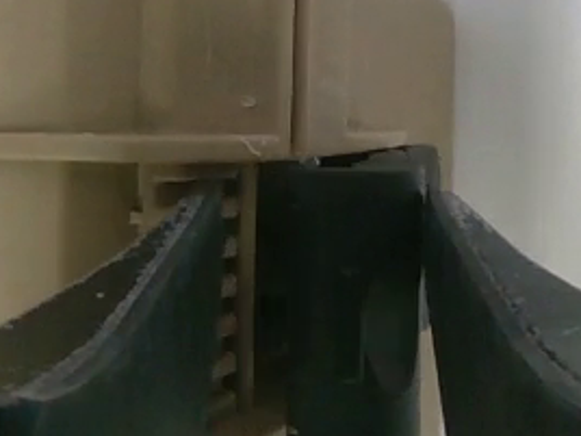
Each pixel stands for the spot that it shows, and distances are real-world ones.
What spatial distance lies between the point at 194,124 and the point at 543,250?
18.7cm

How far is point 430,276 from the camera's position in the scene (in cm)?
15.0

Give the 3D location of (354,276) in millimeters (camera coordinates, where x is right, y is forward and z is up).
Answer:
(12, 158, -10)

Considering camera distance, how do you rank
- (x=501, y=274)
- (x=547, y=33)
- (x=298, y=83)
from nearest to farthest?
(x=501, y=274), (x=298, y=83), (x=547, y=33)

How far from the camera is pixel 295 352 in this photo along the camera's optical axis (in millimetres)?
165

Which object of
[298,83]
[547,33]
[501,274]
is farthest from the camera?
[547,33]

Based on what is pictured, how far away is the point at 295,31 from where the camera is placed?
160mm

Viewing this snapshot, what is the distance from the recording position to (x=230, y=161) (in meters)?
0.154

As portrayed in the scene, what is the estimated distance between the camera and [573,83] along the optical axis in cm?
29.5

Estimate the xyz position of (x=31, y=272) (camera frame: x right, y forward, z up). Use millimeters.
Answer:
(-44, 148, -9)

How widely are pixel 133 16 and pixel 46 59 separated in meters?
0.020

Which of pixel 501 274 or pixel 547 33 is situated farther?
pixel 547 33

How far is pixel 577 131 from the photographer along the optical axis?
11.69 inches

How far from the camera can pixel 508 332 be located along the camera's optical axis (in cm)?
8.7

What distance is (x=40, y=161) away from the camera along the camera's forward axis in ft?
0.476

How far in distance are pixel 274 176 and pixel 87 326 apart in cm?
7.7

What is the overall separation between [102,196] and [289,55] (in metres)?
0.043

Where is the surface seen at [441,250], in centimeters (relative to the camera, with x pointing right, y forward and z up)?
(2.3, 13.1, -0.5)

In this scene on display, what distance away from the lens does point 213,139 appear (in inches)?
5.91

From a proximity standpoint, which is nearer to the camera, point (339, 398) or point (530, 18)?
point (339, 398)

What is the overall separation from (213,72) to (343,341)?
0.055 m
